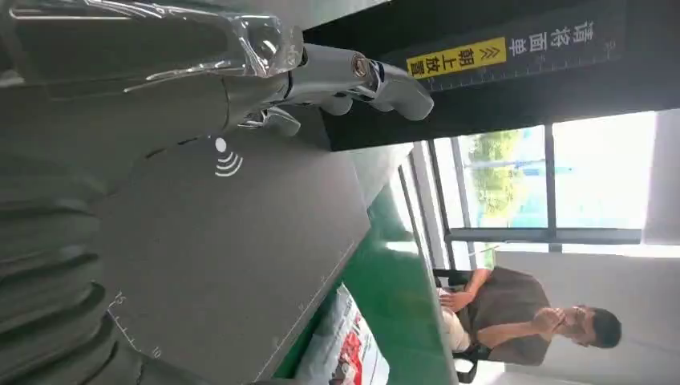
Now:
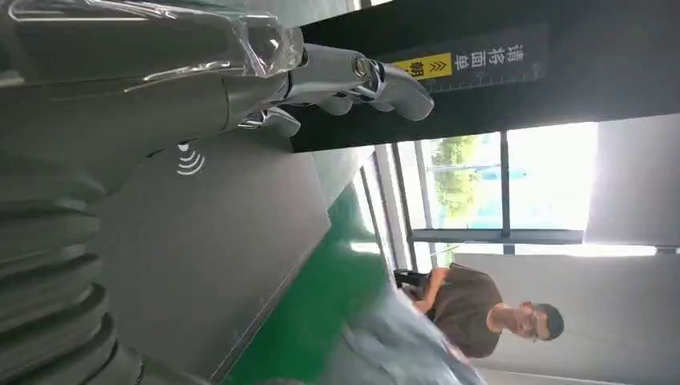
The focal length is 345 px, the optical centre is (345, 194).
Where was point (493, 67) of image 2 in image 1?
[555, 51]
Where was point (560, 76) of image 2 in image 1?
[638, 56]
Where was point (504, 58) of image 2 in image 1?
[570, 39]
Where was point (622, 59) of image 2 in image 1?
out of view
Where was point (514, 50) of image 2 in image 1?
[582, 29]
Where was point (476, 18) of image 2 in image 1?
out of view
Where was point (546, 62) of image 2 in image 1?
[620, 40]
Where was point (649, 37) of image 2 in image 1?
out of view
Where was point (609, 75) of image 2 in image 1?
out of view
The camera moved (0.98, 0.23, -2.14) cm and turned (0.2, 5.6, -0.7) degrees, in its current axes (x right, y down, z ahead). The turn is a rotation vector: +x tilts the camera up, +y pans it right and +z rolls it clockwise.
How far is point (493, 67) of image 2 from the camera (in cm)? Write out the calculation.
Match in image 1: (555, 51)
Lens distortion: small
Without the rotation = (555, 51) rotated by (-0.2, -5.6, 0.7) degrees = (513, 62)
Disparity in x = 513 - 493 = 20 px
Pixels from centre = 513 - 345 = 168 px
Depth = (focal length * move right - pixels from centre * move ahead) / disparity = (345 * 0.98 - 168 * (-2.14)) / 20 = (338.1 - (-359.52)) / 20 = 697.62 / 20 = 34.9 cm
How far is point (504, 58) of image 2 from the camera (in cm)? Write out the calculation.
Match in image 1: (570, 39)
Lens distortion: small
Without the rotation = (570, 39) rotated by (-0.2, -5.6, 0.7) degrees = (526, 51)
Disparity in x = 526 - 504 = 22 px
Pixels from centre = 526 - 345 = 181 px
Depth = (focal length * move right - pixels from centre * move ahead) / disparity = (345 * 0.98 - 181 * (-2.14)) / 22 = (338.1 - (-387.34)) / 22 = 725.44 / 22 = 33.0 cm
